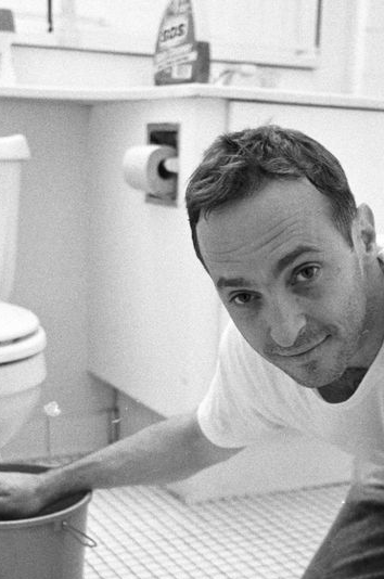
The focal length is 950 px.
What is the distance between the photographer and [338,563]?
132 cm

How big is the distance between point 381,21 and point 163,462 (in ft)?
4.62

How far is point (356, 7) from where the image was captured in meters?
2.32

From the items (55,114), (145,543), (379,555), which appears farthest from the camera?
(55,114)

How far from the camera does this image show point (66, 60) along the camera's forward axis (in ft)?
6.95

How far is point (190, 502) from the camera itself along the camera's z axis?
6.23 feet

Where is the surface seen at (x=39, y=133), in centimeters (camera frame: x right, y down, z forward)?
(-33, -33, 210)

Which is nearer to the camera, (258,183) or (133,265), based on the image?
(258,183)

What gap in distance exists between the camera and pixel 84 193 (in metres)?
2.17

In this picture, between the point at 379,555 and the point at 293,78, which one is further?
the point at 293,78

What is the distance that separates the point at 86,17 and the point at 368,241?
1.29 m

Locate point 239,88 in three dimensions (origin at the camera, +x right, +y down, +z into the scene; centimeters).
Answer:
(8, -34, 170)

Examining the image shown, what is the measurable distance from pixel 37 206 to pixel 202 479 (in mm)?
708

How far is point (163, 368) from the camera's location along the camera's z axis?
188 cm

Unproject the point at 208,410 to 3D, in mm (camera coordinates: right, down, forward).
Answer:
(22, 156, 1218)

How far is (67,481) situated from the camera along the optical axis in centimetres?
130

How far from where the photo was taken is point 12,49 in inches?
81.3

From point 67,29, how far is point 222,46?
1.21 ft

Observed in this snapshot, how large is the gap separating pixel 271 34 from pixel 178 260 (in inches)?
30.1

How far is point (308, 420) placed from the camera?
1.16 metres

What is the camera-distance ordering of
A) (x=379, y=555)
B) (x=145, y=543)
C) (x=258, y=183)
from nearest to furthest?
(x=258, y=183)
(x=379, y=555)
(x=145, y=543)

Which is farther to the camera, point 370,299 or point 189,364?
point 189,364

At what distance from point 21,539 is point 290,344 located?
510 millimetres
